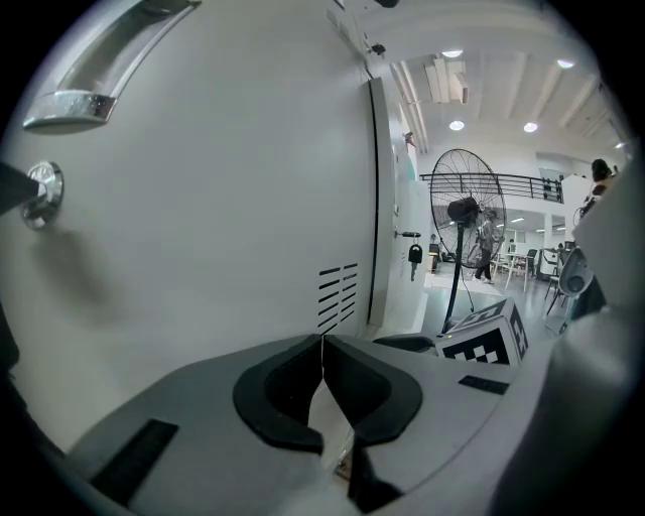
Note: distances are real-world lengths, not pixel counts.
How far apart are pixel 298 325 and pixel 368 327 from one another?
0.528ft

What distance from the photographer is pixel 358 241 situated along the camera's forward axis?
16.0 cm

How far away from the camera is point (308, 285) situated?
0.104 metres

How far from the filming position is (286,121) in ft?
0.241

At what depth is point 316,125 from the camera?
93mm

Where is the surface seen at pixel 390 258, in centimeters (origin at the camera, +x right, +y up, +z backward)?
(9.2, 0.0, -19.8)

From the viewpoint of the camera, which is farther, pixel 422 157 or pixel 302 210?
pixel 422 157

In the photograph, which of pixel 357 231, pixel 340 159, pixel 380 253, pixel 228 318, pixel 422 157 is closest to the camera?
pixel 228 318

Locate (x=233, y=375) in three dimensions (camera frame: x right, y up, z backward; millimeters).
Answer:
(-38, -50, -50)

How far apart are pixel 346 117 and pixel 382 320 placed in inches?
10.23

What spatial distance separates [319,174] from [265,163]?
4.5cm

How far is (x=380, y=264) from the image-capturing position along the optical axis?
200 millimetres

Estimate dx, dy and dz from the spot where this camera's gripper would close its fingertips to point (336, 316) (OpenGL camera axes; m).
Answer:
(0.004, -0.002, -0.027)

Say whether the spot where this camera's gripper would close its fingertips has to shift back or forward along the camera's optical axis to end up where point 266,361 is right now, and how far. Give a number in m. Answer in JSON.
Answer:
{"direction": "back", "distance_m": 0.044}

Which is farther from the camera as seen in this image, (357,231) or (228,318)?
(357,231)

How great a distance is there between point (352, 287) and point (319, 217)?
0.086 metres

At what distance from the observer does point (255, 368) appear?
58 mm

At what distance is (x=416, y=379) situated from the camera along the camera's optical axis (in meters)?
0.046

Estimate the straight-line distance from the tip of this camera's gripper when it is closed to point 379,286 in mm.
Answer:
118

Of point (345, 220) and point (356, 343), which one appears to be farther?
point (345, 220)

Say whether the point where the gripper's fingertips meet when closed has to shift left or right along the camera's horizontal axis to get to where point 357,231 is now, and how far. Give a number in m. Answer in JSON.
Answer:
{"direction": "right", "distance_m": 0.028}

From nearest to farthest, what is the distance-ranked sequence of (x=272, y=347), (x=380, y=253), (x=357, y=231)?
(x=272, y=347) < (x=357, y=231) < (x=380, y=253)

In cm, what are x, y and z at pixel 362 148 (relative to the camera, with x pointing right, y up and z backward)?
(4.6, 12.8, -15.2)

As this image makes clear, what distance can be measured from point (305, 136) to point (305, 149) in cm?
1.0

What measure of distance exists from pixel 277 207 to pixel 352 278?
0.107 meters

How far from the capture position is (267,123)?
2.55 inches

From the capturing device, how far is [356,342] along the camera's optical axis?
0.094m
